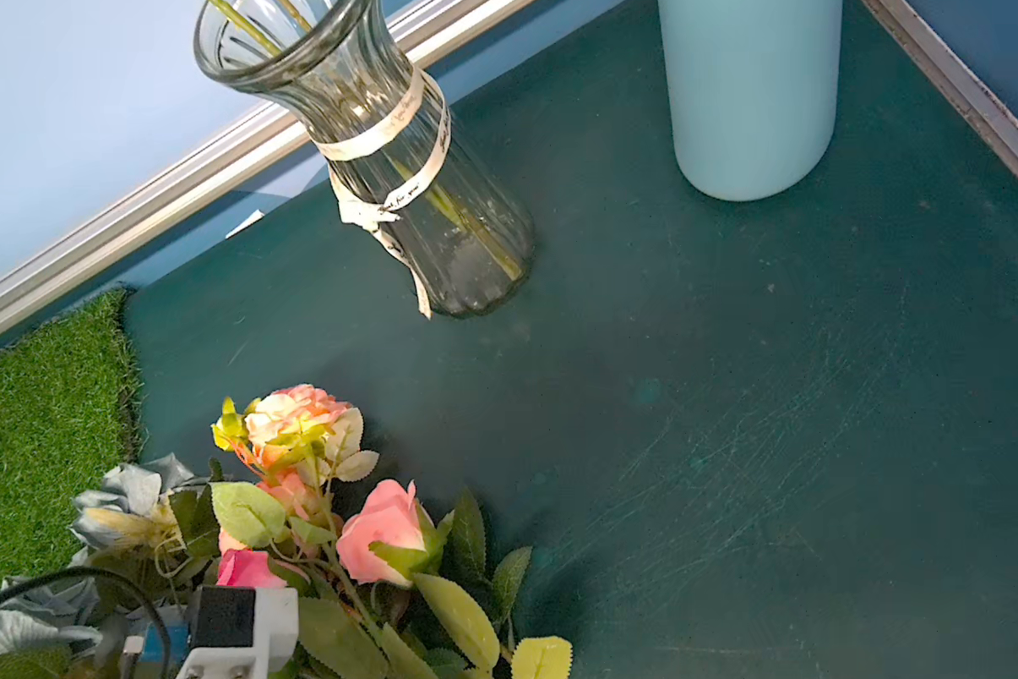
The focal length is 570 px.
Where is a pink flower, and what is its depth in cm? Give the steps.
Location: (389, 522)
Endpoints: (343, 528), (423, 535)
Apparent size = sqrt((423 - 343)^2 + (535 - 528)^2) = 80 px
Actual size ≈ 5.0 cm
Depth = focal length * actual size / apparent size = 570 * 5.0 / 80 = 35.6 cm
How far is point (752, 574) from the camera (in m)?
0.312
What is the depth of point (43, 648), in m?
0.328
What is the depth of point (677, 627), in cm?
31.5
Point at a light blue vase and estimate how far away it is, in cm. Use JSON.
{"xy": [748, 1], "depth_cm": 26.6}
